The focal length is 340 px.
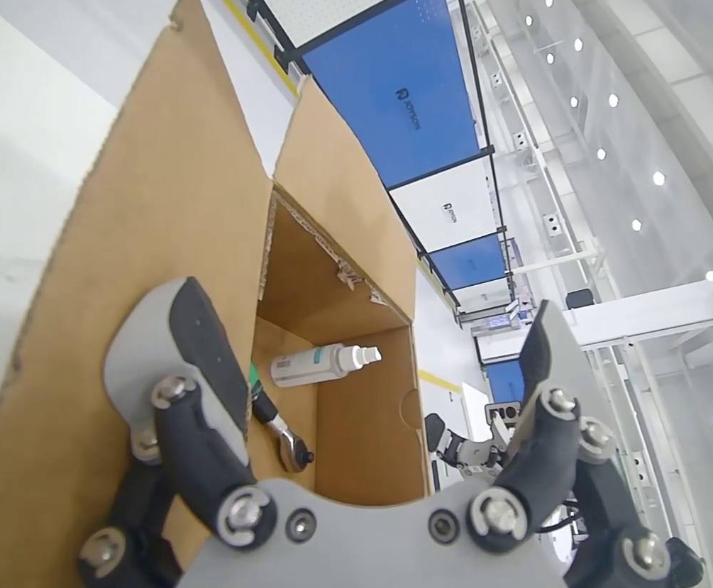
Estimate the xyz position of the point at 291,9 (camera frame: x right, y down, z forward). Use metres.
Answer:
(-0.385, -1.649, 1.884)

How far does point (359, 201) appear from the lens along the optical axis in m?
0.349

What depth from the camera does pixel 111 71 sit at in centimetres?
103.9

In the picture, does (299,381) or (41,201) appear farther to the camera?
(299,381)

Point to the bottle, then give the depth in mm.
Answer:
(315,366), 387 mm

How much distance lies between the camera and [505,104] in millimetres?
8620

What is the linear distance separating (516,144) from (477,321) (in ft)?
16.670

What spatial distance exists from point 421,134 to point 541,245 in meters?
7.053

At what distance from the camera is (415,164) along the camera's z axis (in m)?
3.039

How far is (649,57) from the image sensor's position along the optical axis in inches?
242.18

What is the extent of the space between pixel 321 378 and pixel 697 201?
30.680ft

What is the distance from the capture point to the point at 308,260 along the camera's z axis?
1.080 feet

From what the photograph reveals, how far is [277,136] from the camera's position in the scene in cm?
191.0

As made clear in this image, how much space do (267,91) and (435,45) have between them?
44.47 inches

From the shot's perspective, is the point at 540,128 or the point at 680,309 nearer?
the point at 680,309

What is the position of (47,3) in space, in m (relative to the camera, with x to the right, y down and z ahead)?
(-0.876, -0.815, 0.880)

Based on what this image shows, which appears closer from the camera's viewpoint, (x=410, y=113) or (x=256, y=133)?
(x=256, y=133)

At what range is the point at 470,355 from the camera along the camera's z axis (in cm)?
657.3
